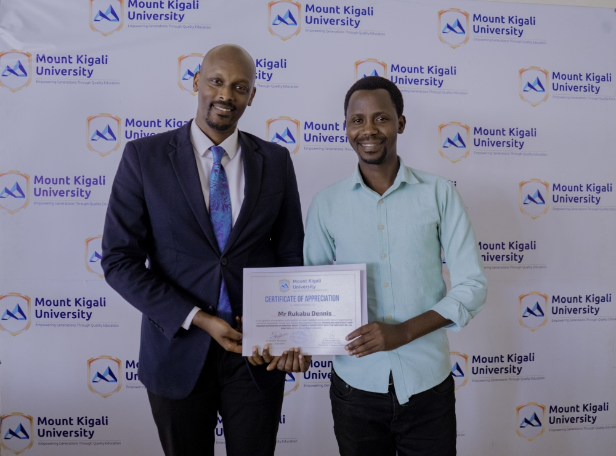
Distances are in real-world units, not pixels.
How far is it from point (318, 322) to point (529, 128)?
79.3 inches

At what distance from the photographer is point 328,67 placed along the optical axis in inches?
100

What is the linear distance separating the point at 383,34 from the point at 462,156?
86cm

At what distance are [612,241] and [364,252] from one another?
209cm

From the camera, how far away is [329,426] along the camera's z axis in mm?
2613

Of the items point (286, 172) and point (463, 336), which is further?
point (463, 336)

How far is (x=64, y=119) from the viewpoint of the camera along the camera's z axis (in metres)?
2.49

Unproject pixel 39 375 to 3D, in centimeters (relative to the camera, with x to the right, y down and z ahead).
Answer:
(-154, 85, 250)

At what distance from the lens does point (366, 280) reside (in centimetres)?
143

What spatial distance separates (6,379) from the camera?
2.50 metres

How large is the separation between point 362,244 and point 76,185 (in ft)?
6.02

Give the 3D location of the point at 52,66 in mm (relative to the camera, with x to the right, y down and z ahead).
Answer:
(-1460, -921, 2480)

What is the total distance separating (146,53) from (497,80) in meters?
2.09

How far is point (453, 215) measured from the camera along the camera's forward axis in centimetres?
149

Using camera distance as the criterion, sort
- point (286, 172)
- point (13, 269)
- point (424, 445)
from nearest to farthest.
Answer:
point (424, 445) → point (286, 172) → point (13, 269)

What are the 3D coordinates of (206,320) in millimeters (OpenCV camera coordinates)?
(-327, 300, 1404)

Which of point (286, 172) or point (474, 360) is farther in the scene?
point (474, 360)

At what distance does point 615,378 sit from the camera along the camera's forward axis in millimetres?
2736

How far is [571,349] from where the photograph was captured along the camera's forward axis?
271cm

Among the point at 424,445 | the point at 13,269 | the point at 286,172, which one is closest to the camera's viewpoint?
the point at 424,445

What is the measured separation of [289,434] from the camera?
2605 mm

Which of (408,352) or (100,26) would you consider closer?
(408,352)

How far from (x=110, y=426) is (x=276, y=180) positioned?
1.93 m
